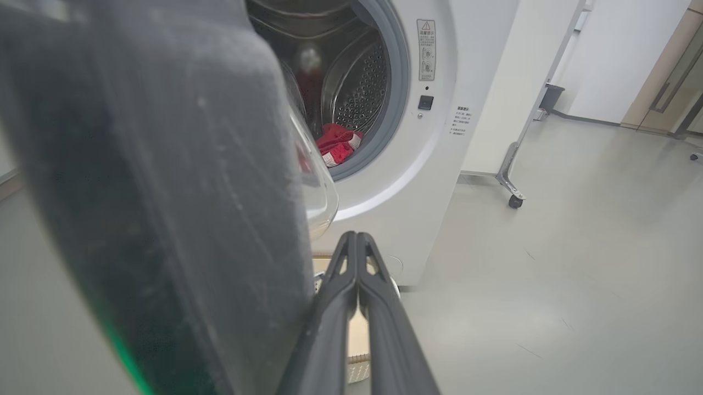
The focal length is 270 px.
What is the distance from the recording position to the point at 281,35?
606 millimetres

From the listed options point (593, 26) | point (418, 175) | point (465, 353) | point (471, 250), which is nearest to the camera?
point (418, 175)

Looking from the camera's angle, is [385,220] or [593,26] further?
[593,26]

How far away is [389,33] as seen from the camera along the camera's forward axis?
0.352 meters

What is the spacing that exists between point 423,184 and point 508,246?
0.750 metres

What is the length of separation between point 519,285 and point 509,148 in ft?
1.772

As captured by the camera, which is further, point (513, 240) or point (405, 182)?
point (513, 240)

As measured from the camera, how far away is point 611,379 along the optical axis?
2.102 ft

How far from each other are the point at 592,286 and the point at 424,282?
66.6cm

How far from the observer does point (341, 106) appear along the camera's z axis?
71.4cm

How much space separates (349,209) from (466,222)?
29.80 inches

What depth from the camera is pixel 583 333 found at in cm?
74.7

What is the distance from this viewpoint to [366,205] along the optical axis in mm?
493

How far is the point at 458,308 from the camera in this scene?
72.7cm

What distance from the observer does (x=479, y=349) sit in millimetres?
637

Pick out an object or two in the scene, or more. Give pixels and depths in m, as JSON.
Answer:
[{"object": "washing machine", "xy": [439, 181], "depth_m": 0.466}, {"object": "clothes", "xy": [336, 150], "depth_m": 0.483}]

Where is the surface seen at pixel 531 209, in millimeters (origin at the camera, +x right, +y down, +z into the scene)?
(871, -2, 1297)

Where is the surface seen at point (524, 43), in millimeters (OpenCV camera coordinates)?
(556, -544, 847)
